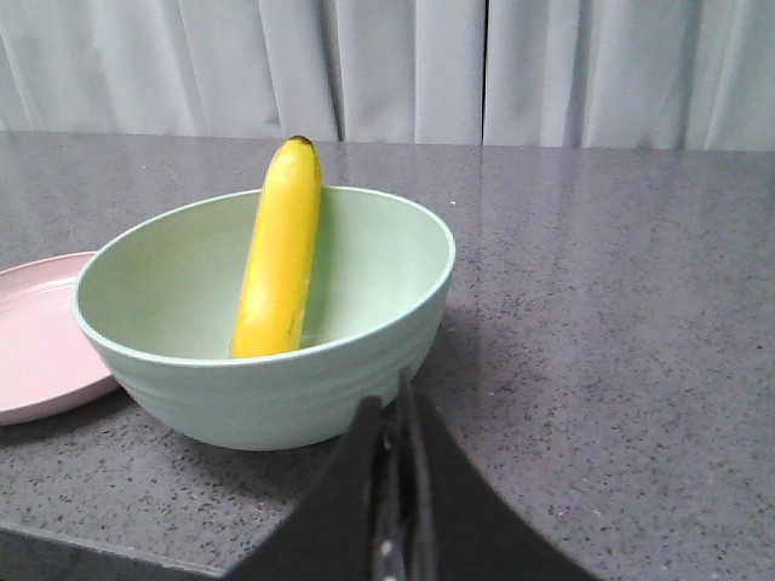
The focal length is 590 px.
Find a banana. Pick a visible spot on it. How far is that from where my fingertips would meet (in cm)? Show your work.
Where the fingertips would meet: pixel (399, 440), depth ≈ 11.7 cm
Banana: pixel (275, 283), depth ≈ 34.6 cm
Ahead = object depth − fingertip depth = 34.6 − 11.7 = 22.9 cm
Right of the fingertips ≈ -6.6 cm
Down from the fingertips ≈ -2.8 cm
Straight-line distance = √(ahead² + right² + down²) = √(22.9² + (-6.6)² + (-2.8)²) = 24.0 cm
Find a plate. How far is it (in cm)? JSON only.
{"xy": [52, 372], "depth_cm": 39.5}
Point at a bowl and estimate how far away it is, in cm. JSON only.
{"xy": [158, 293], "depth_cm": 36.6}
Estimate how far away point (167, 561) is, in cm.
27.2
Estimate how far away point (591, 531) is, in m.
0.273
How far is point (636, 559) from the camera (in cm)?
26.1
